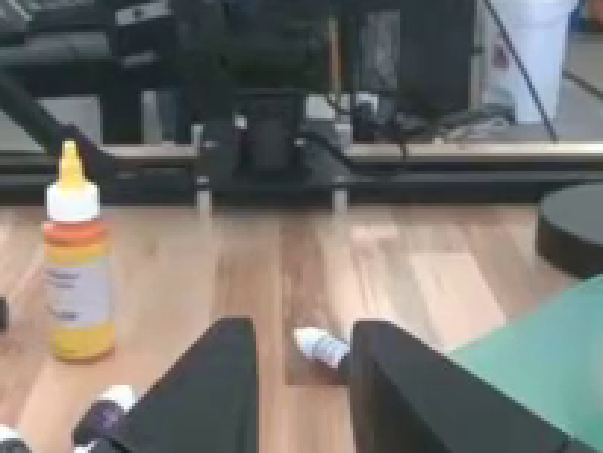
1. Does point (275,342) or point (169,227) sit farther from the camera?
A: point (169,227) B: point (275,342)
A
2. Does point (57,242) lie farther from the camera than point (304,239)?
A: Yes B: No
B
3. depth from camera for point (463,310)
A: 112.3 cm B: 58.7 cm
B
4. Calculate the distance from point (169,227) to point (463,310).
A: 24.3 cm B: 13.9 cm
A
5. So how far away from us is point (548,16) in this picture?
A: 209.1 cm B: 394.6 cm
B
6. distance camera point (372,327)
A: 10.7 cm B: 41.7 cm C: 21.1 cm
A
